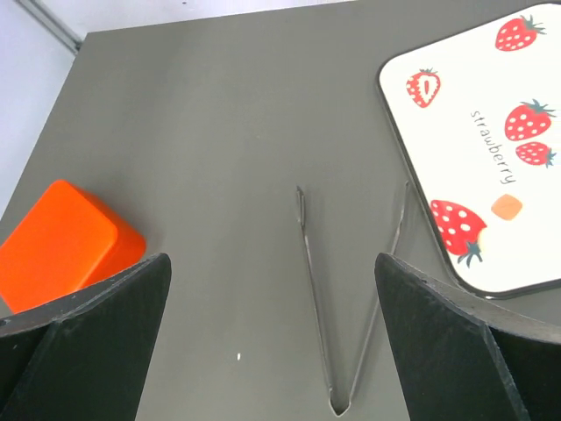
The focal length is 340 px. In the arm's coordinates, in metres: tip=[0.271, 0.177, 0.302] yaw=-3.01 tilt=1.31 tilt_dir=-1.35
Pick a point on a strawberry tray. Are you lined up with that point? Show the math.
Strawberry tray: at (472, 98)
Spot straight below the gripper: (349, 327)
Offset right in the picture ~ 0.186 m
Offset up in the picture ~ 0.279 m
Picture right, in the arm's axes = (cos(yaw), sin(yaw)) = (cos(-3.01), sin(-3.01)) = (-0.991, -0.131)
Picture up, in the arm's axes = (-sin(yaw), cos(yaw)) = (0.131, -0.991)
Move = offset right * picture right + offset up * picture up = 0.186 * (-0.991, -0.131) + 0.279 * (0.131, -0.991) = (-0.148, -0.301) m
New position = tip + move = (0.271, 0.177) + (-0.148, -0.301) = (0.123, -0.124) m
Length of the move = sqrt((-0.148)**2 + (-0.301)**2) = 0.335 m
Lined up (within 0.02 m)? 0.335 >= 0.02, so no
